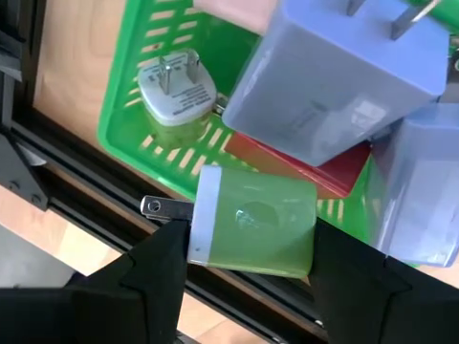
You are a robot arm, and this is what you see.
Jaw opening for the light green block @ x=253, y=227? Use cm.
3.7 cm

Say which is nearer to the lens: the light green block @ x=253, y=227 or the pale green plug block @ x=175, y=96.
The light green block

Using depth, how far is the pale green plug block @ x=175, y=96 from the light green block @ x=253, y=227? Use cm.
6.6 cm

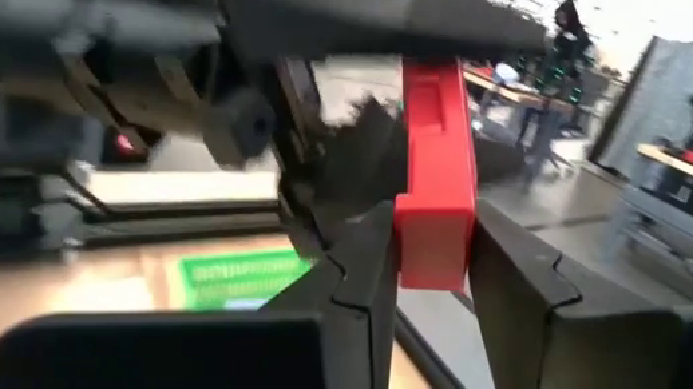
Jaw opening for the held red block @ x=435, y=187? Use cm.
1.4 cm

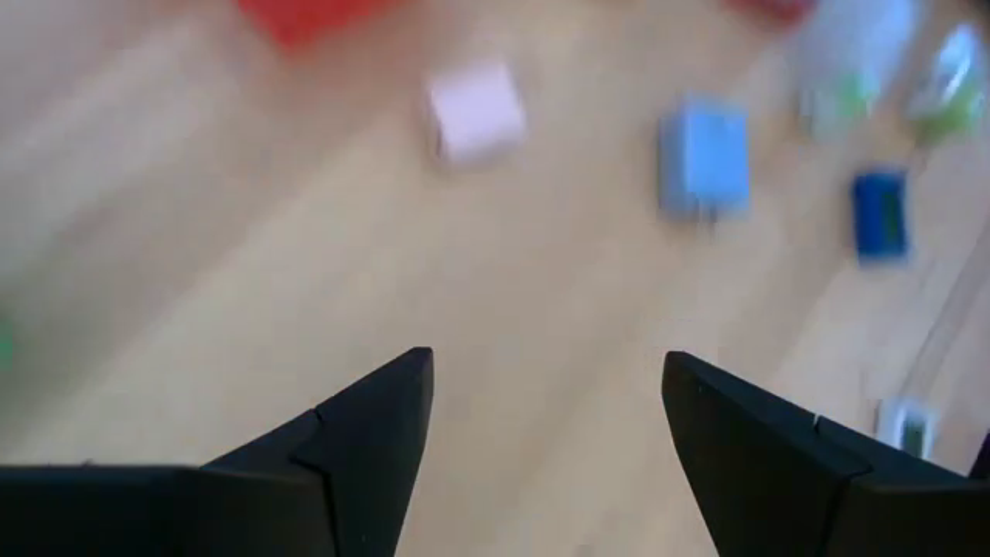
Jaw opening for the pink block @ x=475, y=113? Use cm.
4.3 cm

